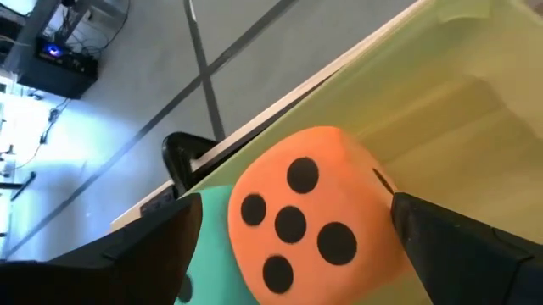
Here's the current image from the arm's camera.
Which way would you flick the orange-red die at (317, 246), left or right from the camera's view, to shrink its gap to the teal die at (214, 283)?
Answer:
Left
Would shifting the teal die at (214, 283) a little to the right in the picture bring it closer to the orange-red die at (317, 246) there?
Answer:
Yes
